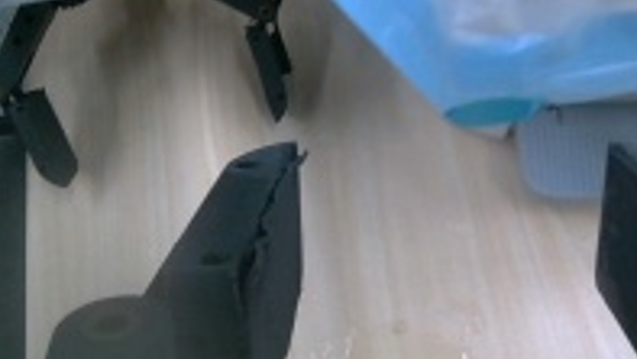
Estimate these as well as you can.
Question: So how far away from us is the point at (583, 250) in this picture? In millimetres, please. Format: JSON
Answer: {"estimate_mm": 281}

Question: So how far away from us is the point at (140, 247) in this picture? In millimetres, please. Format: JSON
Answer: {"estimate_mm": 311}

Question: So how far away from us is the point at (518, 266) in this picture? In millimetres, please. Format: JSON
Answer: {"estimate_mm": 283}

Question: So how far away from us is the point at (538, 250) in this picture? In millimetres, please. Format: JSON
Answer: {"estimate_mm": 284}

Question: So how far away from us is the point at (150, 124) in this picture? In millimetres, please. Format: JSON
Answer: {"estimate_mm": 330}

